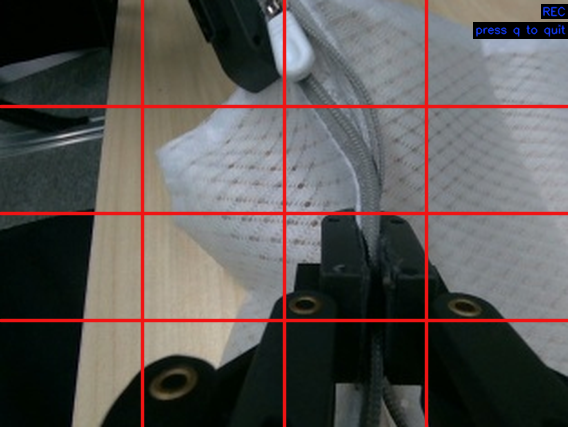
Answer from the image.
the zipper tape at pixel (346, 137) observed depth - 9.8 cm
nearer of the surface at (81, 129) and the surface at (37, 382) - the surface at (37, 382)
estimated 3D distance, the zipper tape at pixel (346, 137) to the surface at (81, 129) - 121.1 cm
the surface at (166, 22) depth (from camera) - 26.0 cm
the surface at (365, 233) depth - 8.9 cm
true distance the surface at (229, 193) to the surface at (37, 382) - 14.1 cm
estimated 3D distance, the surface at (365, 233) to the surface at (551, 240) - 10.2 cm
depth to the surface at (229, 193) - 12.5 cm
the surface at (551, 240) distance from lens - 14.4 cm
